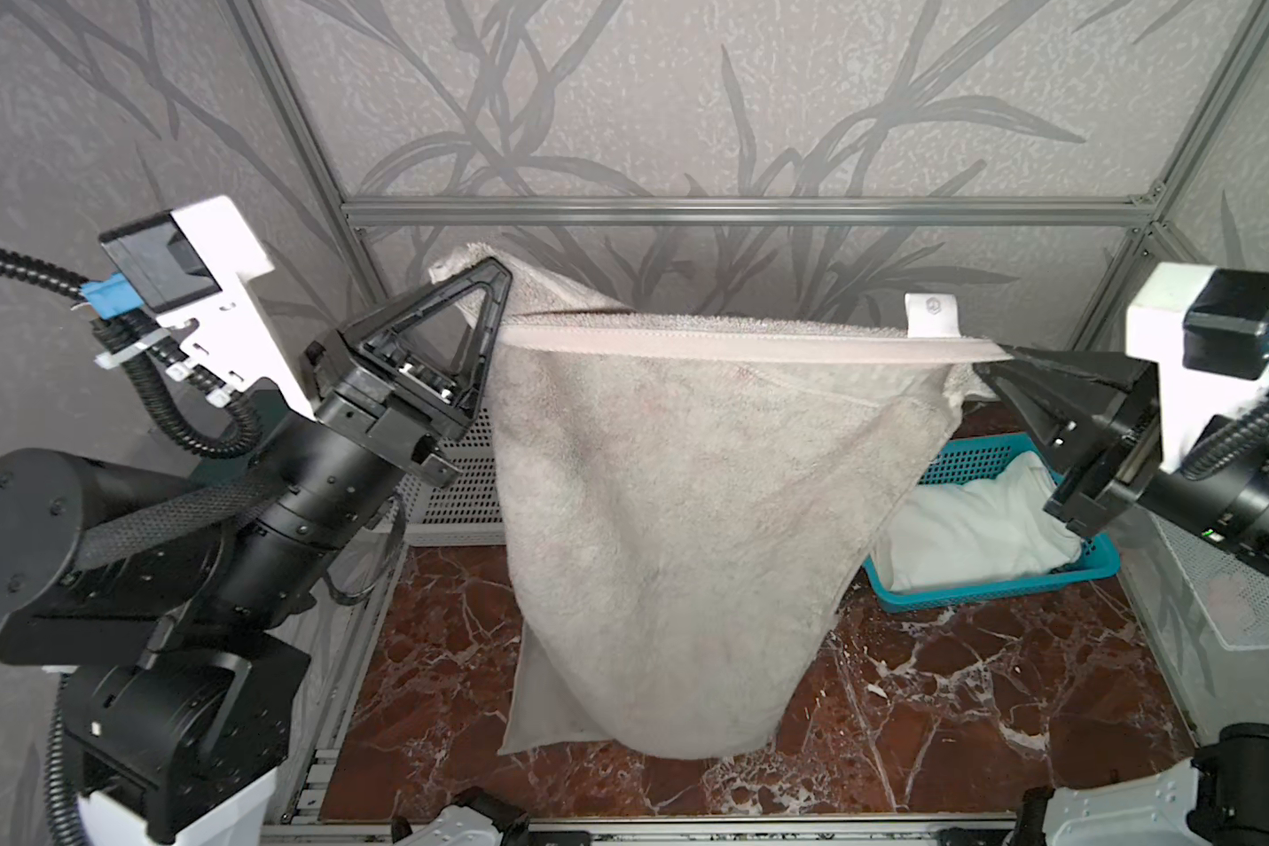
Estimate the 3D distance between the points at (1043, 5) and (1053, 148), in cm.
19.0
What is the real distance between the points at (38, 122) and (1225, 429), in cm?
89.9
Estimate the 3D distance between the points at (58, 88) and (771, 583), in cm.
77.0
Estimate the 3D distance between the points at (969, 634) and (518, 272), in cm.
85.4
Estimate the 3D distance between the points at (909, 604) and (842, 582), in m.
0.417
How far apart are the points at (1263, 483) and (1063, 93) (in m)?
0.792
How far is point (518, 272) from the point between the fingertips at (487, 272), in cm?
1.5
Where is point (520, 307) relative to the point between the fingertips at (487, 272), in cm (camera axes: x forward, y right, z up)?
0.9, 1.4, -1.5
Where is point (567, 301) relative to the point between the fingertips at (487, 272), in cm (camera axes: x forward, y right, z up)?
2.3, 3.6, -0.9
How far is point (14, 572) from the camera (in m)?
0.216
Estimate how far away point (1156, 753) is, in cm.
84.5
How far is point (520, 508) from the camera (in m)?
0.447
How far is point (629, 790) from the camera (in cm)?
81.8
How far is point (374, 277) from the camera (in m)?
1.042
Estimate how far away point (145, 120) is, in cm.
65.8
